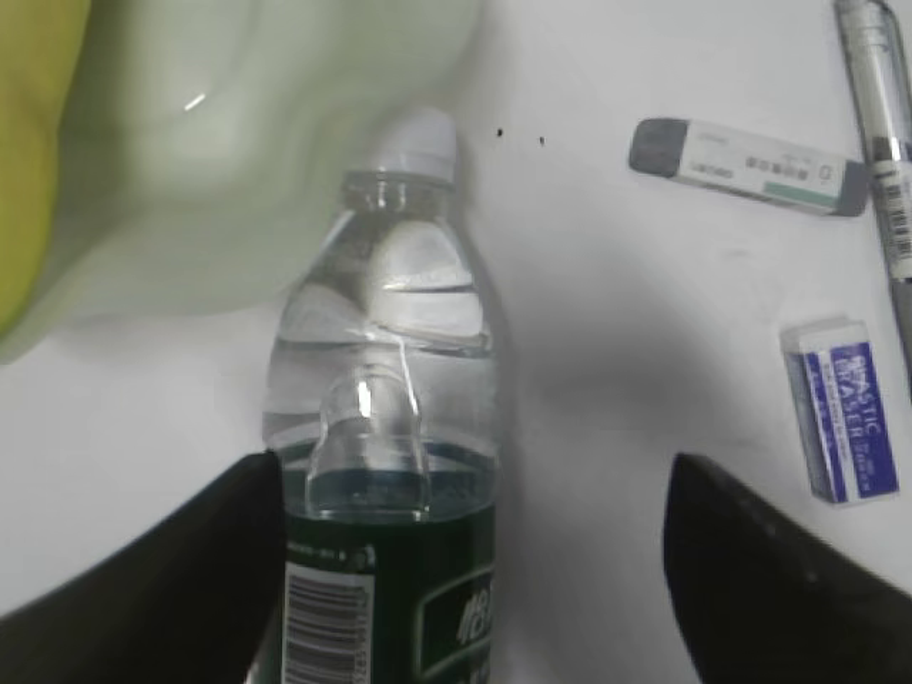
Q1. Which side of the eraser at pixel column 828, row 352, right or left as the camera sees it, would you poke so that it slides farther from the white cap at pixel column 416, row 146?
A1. left

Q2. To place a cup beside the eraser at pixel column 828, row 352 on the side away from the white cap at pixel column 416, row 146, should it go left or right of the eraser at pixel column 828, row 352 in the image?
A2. right

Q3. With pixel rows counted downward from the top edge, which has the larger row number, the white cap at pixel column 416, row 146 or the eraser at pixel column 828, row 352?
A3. the eraser

